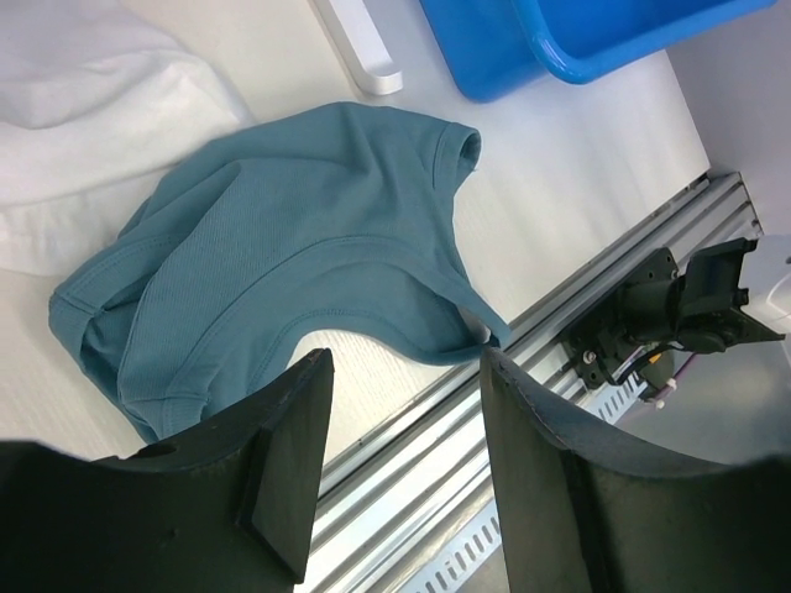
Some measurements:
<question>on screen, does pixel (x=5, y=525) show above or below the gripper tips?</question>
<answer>below</answer>
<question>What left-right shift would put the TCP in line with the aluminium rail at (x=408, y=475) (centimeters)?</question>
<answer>right: 0.4</answer>
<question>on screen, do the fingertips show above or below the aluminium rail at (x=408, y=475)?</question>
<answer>above</answer>
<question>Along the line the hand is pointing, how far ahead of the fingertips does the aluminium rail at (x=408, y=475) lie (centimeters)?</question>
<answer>5.9</answer>
